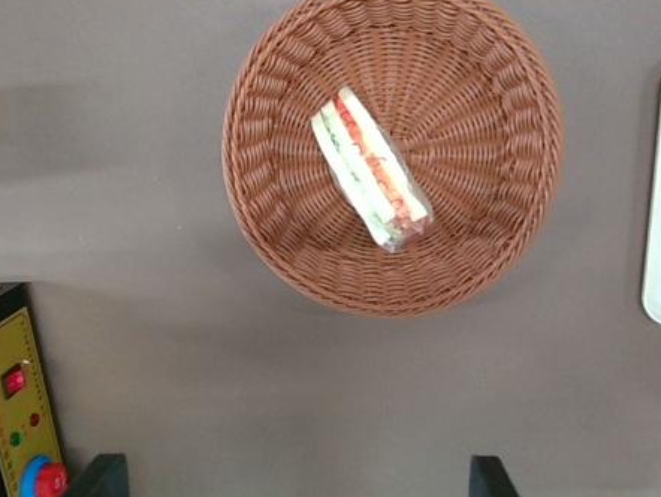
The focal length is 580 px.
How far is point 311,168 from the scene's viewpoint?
1.829 ft

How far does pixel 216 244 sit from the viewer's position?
59.5 cm

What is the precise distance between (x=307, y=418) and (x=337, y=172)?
295 mm

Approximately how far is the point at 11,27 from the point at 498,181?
476 millimetres

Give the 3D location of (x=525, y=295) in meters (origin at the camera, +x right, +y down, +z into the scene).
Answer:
(0.200, 0.049, 0.588)

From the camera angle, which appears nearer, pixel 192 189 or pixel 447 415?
pixel 192 189

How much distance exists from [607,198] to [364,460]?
38.2 centimetres

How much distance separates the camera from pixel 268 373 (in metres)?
0.628

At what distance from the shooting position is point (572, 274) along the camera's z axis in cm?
57.9

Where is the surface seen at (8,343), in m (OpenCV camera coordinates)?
(-0.319, 0.094, 0.576)

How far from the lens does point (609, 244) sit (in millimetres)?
569

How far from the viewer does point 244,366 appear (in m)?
0.628

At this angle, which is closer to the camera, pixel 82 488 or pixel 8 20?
pixel 82 488

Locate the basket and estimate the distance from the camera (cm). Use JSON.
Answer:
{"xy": [492, 92], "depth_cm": 52.6}

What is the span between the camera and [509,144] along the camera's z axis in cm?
53.4

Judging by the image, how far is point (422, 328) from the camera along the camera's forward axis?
60.4 cm

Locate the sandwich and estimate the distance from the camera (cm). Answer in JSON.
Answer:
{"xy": [371, 171], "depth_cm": 47.0}

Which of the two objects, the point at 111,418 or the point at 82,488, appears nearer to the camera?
the point at 82,488

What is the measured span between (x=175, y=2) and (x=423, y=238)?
31.6cm
